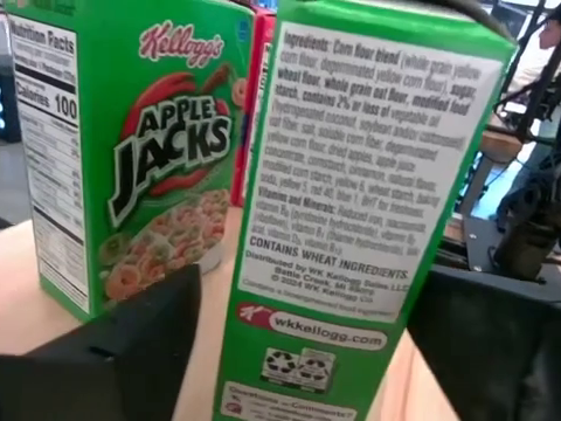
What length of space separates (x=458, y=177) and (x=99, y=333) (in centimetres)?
6.9

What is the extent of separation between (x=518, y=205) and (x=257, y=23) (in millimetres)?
455

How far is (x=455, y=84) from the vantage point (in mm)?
63

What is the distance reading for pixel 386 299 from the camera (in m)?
0.09

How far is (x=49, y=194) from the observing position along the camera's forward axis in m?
0.13

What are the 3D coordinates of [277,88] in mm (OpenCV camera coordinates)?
(-1, -22, 67)

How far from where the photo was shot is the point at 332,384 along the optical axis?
0.10 metres

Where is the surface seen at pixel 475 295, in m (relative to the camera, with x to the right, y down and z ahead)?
(0.038, 0.017, 0.076)

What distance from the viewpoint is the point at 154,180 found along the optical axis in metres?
0.14

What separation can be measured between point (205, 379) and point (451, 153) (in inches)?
4.49

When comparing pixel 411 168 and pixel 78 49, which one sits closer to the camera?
pixel 411 168

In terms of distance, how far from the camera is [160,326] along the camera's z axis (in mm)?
75

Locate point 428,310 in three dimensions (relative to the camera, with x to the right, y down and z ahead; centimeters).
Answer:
(3.4, 2.3, 8.9)

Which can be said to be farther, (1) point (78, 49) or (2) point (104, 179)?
(2) point (104, 179)

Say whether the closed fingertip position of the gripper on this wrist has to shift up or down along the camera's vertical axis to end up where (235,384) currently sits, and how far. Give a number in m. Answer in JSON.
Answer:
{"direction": "down", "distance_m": 0.027}

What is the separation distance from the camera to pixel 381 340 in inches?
3.57

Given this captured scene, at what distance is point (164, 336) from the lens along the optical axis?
0.252ft

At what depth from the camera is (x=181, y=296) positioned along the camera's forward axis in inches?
3.44

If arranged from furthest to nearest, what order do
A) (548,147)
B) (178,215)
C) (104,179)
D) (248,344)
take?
1. (548,147)
2. (178,215)
3. (104,179)
4. (248,344)

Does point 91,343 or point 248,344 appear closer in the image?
point 91,343

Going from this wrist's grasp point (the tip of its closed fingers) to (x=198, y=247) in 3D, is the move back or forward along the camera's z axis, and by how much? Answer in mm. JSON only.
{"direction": "forward", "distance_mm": 69}

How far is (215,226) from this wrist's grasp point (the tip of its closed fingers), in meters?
0.08

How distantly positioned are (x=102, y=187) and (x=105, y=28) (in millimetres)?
48

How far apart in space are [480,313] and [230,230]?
17.4cm

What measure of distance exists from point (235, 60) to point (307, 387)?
4.65 inches

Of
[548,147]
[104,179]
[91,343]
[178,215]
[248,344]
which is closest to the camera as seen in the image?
[91,343]

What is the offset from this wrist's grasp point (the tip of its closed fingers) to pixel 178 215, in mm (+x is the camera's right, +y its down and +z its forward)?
(-48, -18, 48)
